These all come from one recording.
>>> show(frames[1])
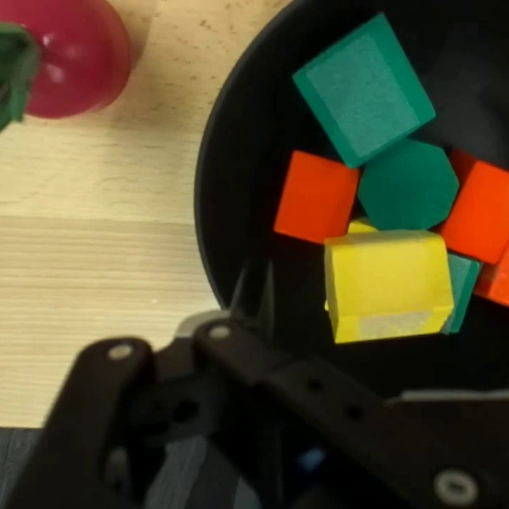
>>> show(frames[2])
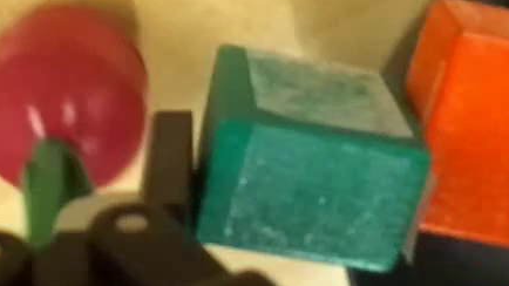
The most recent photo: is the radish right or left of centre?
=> left
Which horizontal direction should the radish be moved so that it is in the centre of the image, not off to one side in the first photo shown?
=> right
